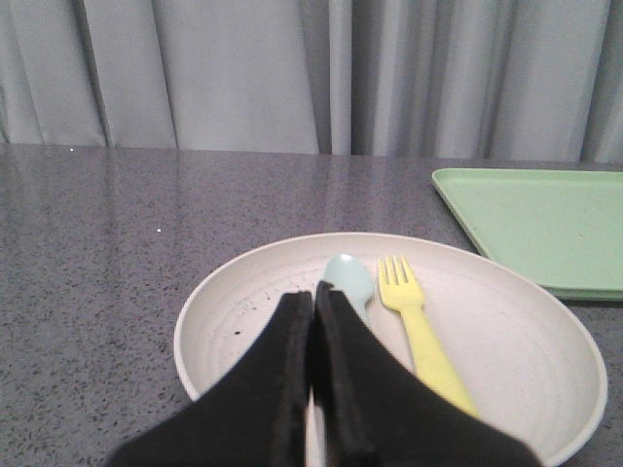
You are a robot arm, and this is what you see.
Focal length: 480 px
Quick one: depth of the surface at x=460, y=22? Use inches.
About 23.8 in
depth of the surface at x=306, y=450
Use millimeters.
About 78 mm
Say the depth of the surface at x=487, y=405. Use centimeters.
About 22.2 cm
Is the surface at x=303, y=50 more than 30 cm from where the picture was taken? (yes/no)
Yes
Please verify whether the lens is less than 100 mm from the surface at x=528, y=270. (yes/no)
No
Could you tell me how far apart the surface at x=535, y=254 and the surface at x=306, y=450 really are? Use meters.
About 0.340 m
